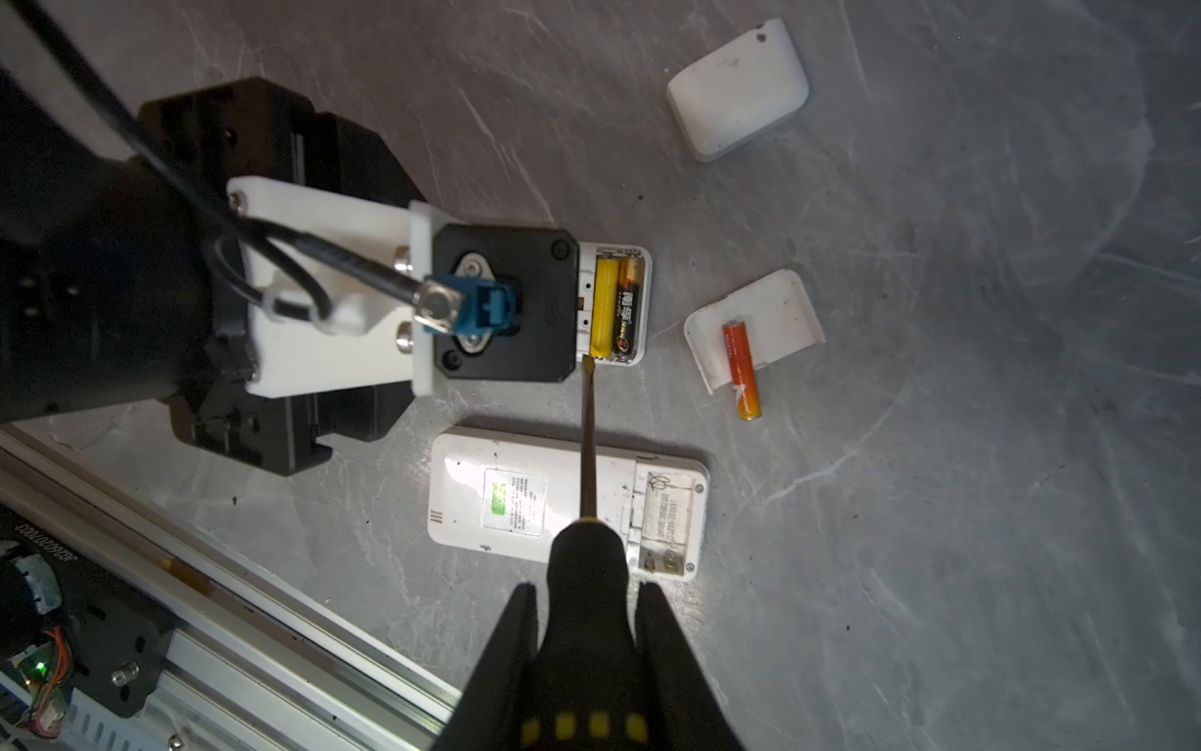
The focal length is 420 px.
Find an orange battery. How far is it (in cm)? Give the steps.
Position in the image: (740, 363)
Edge pixels: (732, 321), (750, 419)
Size in the image = √((750 − 732)² + (419 − 321)²) = 100 px
Physical size ≈ 4.3 cm
Depth = focal length × physical size / size in the image = 420 × 4.3 / 100 = 18.1 cm
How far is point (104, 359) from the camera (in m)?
0.092
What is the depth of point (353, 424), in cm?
14.8
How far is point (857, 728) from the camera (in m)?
0.209
